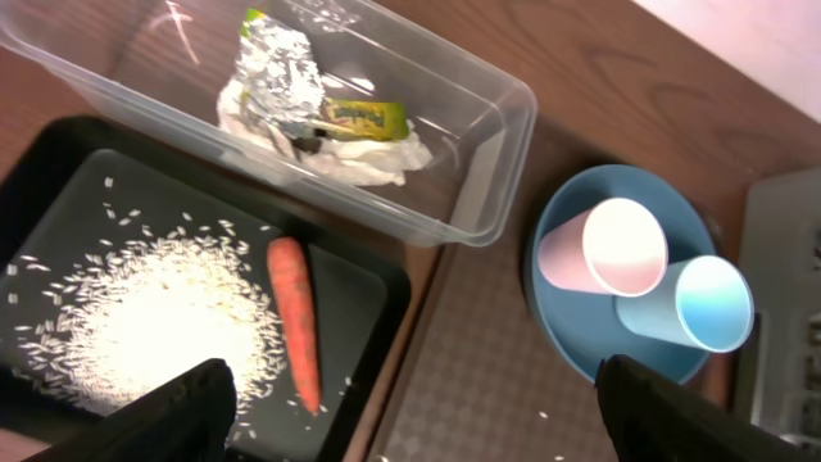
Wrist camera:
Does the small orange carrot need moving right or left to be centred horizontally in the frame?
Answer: right
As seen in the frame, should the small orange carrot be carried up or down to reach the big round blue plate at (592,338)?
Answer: down
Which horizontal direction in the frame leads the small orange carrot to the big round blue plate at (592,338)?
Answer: right
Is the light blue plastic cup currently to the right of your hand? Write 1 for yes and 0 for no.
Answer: 1
